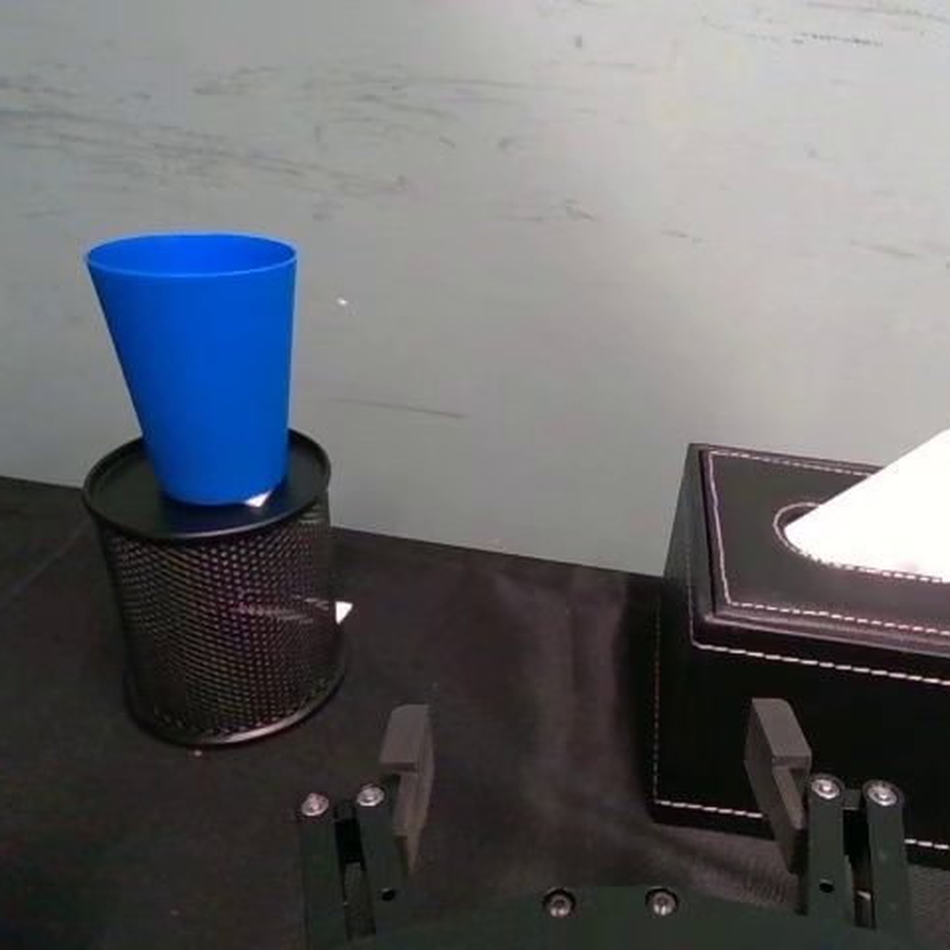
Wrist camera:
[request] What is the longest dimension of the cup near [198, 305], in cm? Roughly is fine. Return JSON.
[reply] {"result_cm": 9}
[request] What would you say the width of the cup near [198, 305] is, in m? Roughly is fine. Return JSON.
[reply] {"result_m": 0.05}
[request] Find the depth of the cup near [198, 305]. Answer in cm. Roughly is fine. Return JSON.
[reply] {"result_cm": 23}
